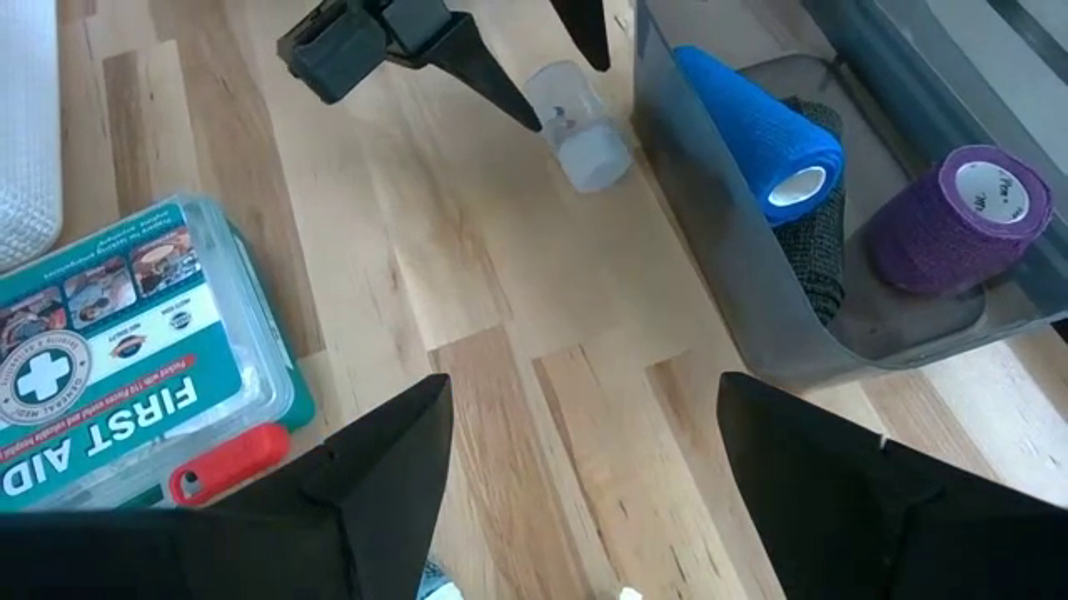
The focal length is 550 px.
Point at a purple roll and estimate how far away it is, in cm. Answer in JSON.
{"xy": [962, 217], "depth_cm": 21.1}
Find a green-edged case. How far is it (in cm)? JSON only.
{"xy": [130, 360], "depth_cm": 20.6}
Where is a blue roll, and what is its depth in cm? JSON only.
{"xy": [761, 137], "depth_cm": 20.7}
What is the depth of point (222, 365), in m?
0.20
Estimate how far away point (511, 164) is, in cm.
29.2
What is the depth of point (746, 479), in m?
0.10
